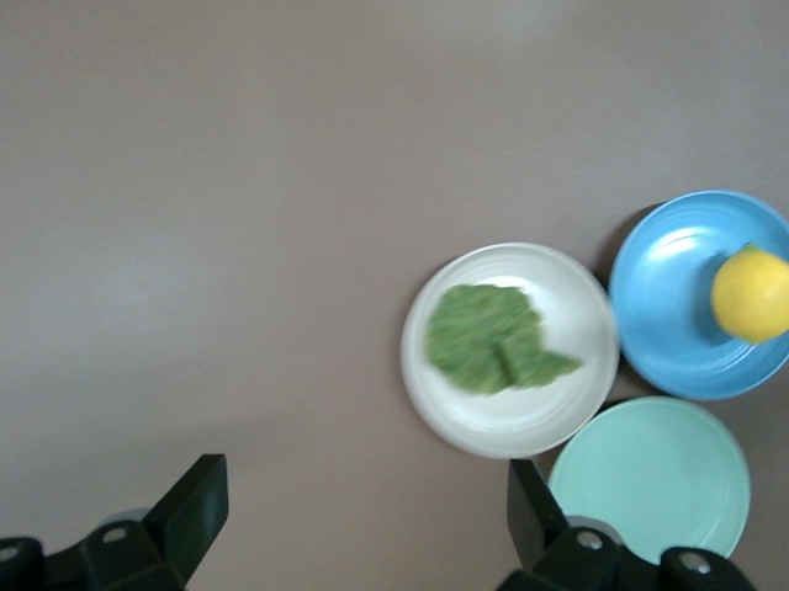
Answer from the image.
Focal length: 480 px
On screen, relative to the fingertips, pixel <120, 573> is lower.
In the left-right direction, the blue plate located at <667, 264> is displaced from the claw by 27.4 cm to the right.
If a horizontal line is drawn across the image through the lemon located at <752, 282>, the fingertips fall below it.
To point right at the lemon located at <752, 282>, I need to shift 32.1 cm to the right and 5.6 cm up.
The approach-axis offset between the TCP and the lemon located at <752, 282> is 25.8 cm.
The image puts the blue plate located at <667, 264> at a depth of 46.6 cm.
